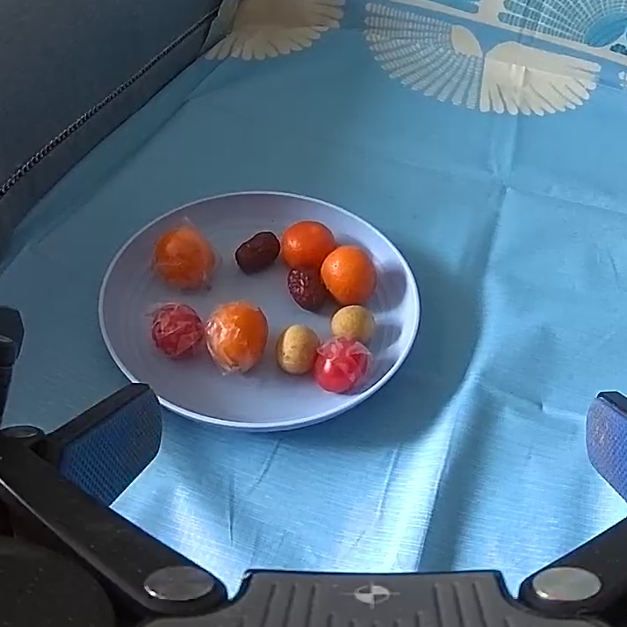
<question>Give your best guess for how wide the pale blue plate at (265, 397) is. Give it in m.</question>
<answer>0.193 m</answer>
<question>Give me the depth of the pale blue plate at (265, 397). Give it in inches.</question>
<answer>14.1 in</answer>
